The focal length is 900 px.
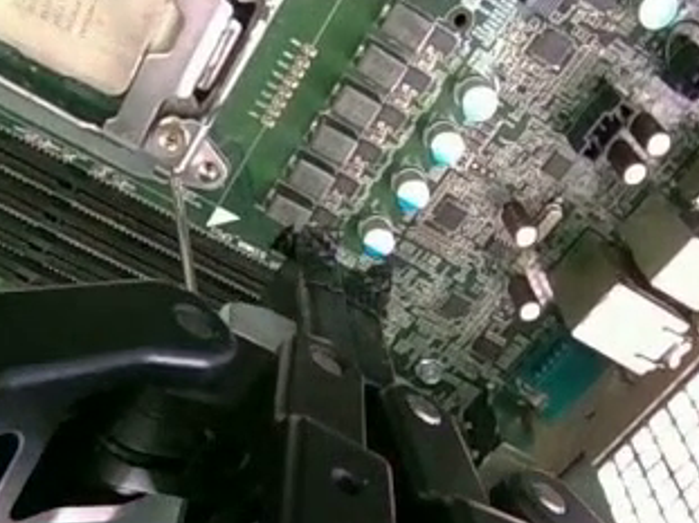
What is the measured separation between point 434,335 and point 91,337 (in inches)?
6.33

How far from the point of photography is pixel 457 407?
26.1cm

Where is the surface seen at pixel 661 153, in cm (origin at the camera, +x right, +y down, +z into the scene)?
(7.0, -2.4, 21.3)

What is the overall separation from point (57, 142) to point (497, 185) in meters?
0.109

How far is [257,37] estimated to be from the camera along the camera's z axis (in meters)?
0.203

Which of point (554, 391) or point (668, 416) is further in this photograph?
point (554, 391)

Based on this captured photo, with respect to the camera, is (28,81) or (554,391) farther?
(554,391)

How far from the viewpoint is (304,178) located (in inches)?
8.59

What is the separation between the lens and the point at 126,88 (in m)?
0.206

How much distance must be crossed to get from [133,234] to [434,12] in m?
0.091

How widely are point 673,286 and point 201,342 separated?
0.138 metres

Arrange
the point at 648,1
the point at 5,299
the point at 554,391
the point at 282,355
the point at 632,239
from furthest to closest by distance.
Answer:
1. the point at 554,391
2. the point at 632,239
3. the point at 648,1
4. the point at 282,355
5. the point at 5,299

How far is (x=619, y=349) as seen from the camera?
21.8 cm

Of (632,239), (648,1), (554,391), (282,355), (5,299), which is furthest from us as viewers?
(554,391)

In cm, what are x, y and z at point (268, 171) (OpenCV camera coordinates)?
(-2.0, -2.2, 22.4)

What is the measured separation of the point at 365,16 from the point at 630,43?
2.37 inches

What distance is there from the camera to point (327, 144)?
21.4 cm

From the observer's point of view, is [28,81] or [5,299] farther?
[28,81]

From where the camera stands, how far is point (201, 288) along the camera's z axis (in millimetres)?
235

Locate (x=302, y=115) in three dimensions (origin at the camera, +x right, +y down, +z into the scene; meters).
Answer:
(-0.012, -0.034, 0.218)

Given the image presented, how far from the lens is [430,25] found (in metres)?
0.203

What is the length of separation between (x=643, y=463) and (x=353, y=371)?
0.390 ft

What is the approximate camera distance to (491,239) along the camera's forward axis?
0.771 ft
